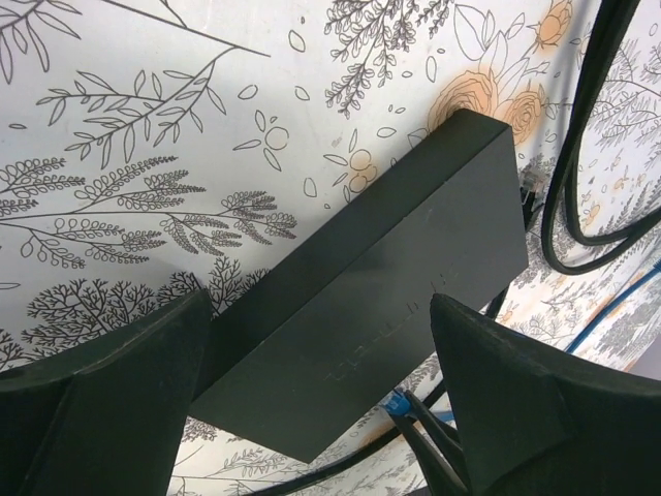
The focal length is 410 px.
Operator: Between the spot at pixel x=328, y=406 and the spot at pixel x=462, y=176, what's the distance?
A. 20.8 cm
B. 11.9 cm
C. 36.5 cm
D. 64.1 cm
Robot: B. 11.9 cm
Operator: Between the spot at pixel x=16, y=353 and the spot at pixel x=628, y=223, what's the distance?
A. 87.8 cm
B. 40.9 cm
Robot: B. 40.9 cm
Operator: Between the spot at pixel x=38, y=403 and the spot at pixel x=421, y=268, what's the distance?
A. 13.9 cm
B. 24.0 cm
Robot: A. 13.9 cm
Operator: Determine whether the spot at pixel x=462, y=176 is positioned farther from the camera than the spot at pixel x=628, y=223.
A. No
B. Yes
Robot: A. No
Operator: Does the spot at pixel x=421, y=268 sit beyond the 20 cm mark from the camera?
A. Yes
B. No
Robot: B. No
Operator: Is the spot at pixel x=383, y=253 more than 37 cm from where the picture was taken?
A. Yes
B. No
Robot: B. No
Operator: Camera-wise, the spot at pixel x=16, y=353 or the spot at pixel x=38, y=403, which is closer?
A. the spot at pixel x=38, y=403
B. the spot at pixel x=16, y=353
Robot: A. the spot at pixel x=38, y=403
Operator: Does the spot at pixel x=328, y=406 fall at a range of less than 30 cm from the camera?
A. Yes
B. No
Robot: A. Yes
